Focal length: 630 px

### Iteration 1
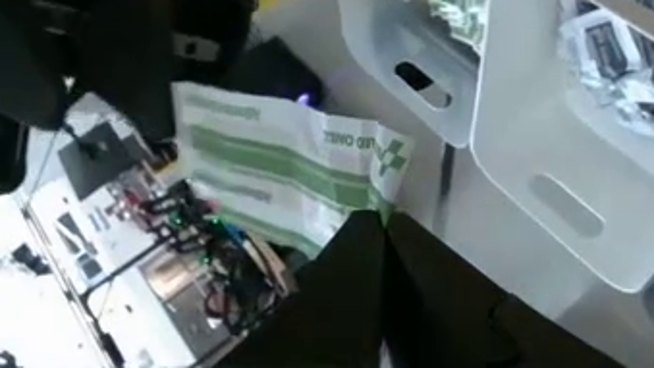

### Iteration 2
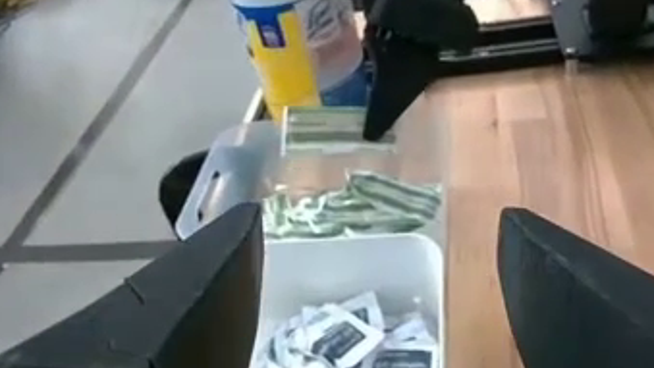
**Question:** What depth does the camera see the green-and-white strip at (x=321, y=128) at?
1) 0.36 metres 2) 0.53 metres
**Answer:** 2) 0.53 metres

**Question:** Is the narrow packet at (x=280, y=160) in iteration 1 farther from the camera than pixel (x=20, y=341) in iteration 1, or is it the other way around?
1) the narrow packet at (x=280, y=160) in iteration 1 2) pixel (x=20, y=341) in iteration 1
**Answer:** 2) pixel (x=20, y=341) in iteration 1

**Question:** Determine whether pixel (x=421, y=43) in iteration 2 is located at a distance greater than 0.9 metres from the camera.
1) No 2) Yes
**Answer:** 1) No

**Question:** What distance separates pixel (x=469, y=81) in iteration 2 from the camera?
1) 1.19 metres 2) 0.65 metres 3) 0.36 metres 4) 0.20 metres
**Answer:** 2) 0.65 metres

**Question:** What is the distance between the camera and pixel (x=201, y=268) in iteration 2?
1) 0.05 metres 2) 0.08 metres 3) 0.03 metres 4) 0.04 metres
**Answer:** 2) 0.08 metres

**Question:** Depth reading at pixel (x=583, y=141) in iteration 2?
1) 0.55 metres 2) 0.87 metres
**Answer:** 1) 0.55 metres

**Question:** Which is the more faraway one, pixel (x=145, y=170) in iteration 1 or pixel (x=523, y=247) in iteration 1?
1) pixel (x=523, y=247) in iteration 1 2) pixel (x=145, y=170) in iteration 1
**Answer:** 2) pixel (x=145, y=170) in iteration 1

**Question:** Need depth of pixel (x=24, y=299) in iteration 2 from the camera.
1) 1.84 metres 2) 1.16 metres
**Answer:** 1) 1.84 metres

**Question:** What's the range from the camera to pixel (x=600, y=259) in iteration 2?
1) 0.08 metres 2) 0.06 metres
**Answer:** 1) 0.08 metres

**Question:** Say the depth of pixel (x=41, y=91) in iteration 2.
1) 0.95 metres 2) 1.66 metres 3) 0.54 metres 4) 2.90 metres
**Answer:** 4) 2.90 metres

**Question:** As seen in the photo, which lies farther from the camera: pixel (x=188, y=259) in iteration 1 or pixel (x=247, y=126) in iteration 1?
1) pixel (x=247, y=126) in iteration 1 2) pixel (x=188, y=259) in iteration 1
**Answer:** 2) pixel (x=188, y=259) in iteration 1

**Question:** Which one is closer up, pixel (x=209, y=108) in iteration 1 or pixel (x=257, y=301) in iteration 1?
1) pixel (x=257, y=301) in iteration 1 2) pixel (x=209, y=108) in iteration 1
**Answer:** 2) pixel (x=209, y=108) in iteration 1

